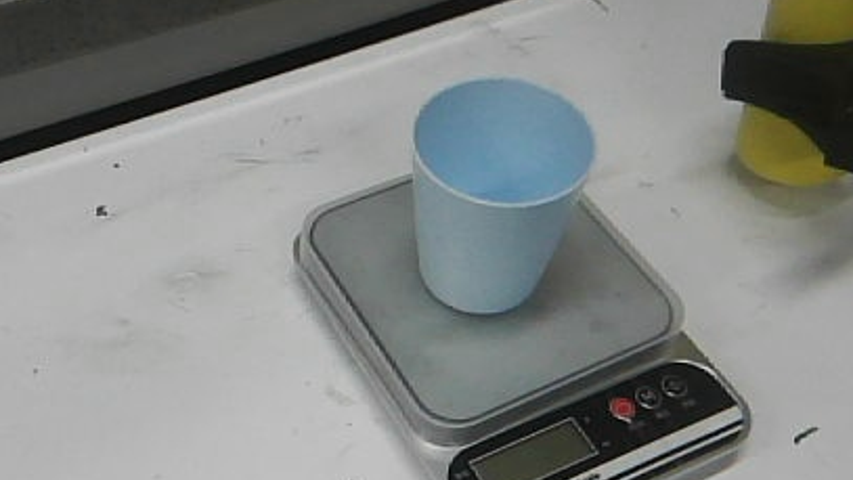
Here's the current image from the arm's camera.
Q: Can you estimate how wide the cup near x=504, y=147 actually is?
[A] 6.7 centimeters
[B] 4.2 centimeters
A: A
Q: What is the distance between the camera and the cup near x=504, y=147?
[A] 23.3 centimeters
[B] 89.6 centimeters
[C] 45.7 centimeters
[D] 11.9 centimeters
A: C
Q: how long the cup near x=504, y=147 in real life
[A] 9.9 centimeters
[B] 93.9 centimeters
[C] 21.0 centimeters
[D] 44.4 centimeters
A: A
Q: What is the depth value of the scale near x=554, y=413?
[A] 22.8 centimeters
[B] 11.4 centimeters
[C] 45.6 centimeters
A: C
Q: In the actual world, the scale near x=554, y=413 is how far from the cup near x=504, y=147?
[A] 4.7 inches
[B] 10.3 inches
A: A
